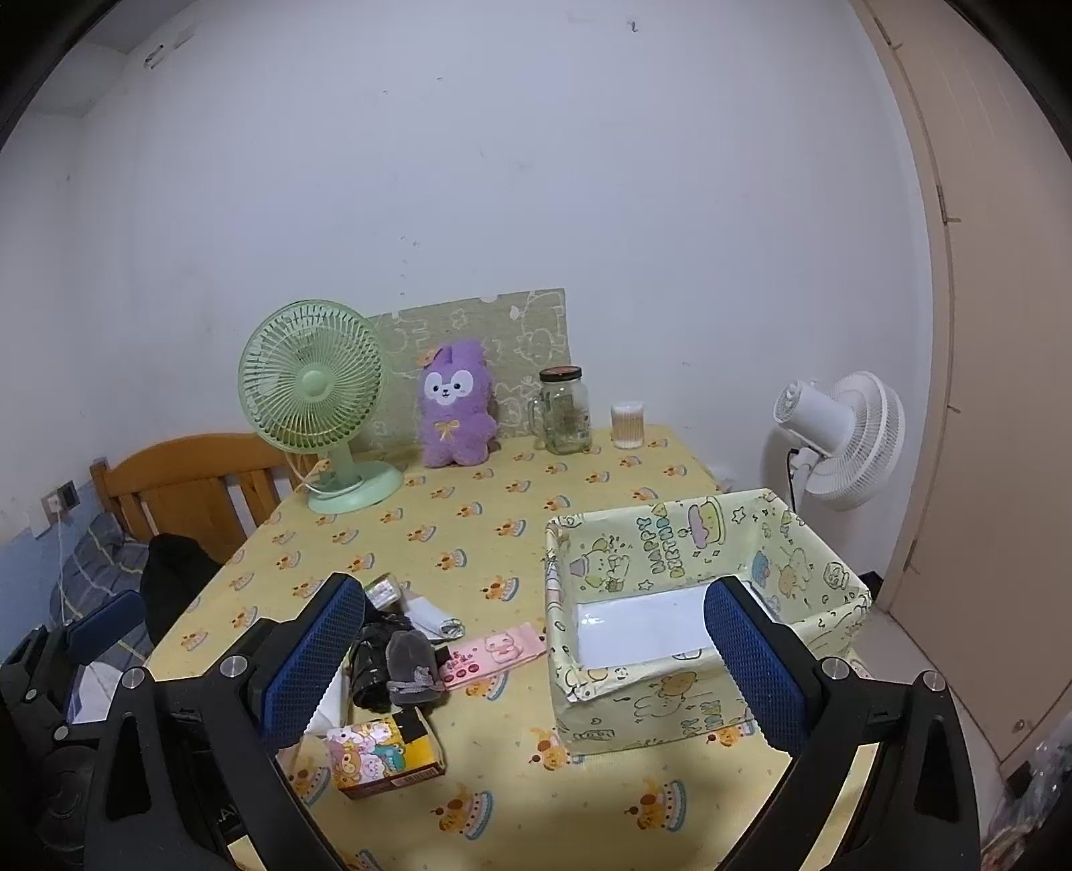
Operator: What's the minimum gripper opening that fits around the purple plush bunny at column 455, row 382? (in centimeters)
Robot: about 12.5cm
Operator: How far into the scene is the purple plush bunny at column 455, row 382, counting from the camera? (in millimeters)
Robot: about 706mm
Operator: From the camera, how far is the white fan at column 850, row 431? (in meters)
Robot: about 0.626m
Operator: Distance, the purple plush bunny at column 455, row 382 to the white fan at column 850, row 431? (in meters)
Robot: about 0.758m
